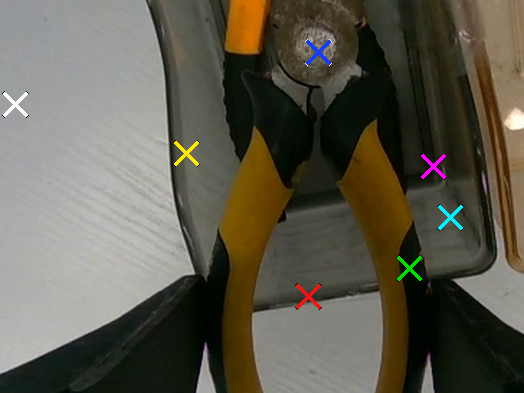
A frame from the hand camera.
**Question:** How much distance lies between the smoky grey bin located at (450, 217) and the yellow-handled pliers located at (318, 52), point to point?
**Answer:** 0.080 meters

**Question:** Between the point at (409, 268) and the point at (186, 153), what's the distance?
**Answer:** 0.067 meters

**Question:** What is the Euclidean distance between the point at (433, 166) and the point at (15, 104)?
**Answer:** 0.153 meters

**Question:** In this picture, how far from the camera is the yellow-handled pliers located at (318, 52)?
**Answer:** 0.113 meters

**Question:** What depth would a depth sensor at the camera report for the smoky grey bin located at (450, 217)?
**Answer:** 0.168 meters

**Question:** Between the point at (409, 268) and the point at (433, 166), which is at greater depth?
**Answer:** the point at (433, 166)

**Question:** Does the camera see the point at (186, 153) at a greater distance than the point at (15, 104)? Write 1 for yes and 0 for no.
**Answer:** 0

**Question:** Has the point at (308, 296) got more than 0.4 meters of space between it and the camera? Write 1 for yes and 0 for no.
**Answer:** 0

